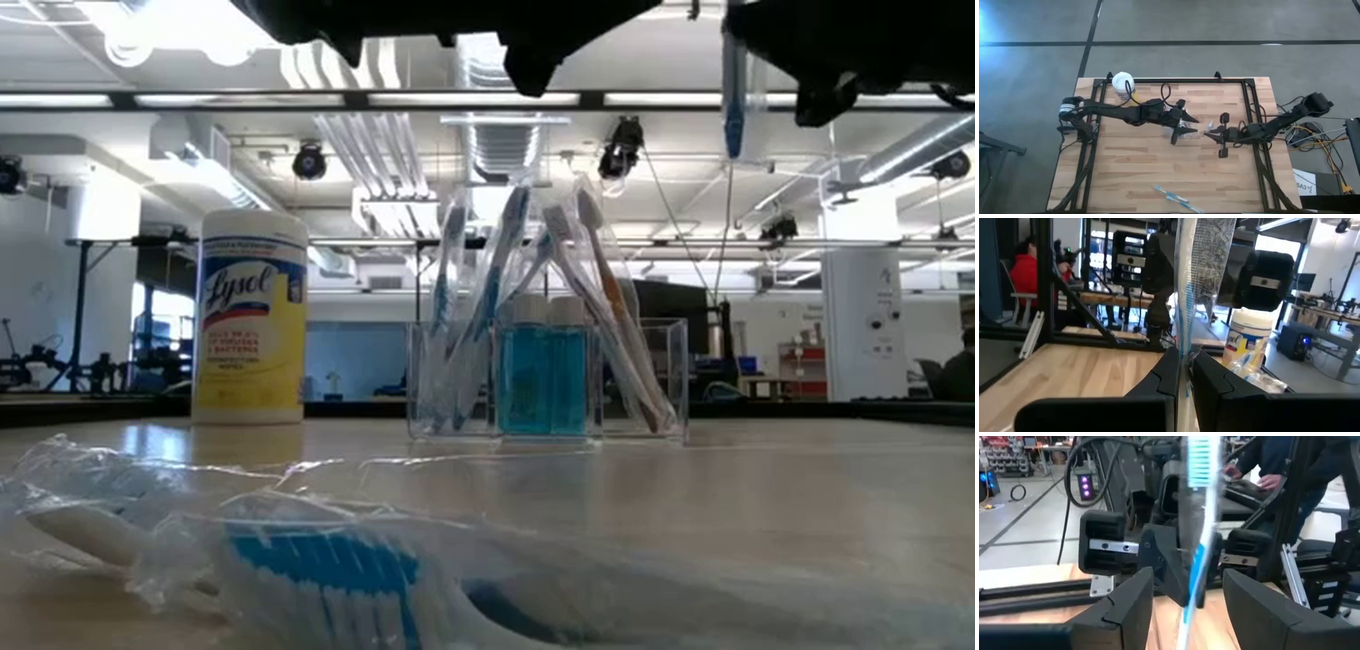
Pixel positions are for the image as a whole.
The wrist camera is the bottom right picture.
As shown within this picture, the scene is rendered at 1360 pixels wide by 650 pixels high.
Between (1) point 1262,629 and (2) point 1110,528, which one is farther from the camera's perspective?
(2) point 1110,528

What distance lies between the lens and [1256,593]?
78 mm

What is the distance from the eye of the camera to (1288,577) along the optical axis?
1.775ft

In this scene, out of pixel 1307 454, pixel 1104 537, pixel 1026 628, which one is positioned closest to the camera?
pixel 1026 628

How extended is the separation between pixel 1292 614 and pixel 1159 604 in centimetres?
47.2

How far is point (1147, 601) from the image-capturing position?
0.091 metres

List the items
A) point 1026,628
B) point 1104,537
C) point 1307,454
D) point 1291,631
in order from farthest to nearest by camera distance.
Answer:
point 1307,454, point 1104,537, point 1291,631, point 1026,628

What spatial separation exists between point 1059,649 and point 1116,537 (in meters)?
0.201

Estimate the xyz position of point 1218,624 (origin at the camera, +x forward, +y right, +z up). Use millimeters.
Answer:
(473, 99, -167)

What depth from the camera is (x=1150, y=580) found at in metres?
0.096

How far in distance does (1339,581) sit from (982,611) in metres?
0.862

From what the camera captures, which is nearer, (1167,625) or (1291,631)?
(1291,631)

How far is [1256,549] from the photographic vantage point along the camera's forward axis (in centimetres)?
25.6

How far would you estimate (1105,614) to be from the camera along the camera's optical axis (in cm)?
6.3

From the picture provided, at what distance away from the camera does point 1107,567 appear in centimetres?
23.4

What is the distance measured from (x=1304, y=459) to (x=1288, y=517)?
0.413 ft

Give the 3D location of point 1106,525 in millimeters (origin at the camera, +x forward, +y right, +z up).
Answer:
(226, -63, 18)

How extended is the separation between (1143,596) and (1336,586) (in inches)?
28.99

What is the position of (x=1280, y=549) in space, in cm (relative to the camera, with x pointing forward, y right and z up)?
(54.4, 26.4, -1.6)

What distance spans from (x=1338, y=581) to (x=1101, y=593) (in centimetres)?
62.9

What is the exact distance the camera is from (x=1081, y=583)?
521 millimetres

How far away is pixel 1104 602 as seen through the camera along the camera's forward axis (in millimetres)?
71

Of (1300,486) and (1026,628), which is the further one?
(1300,486)
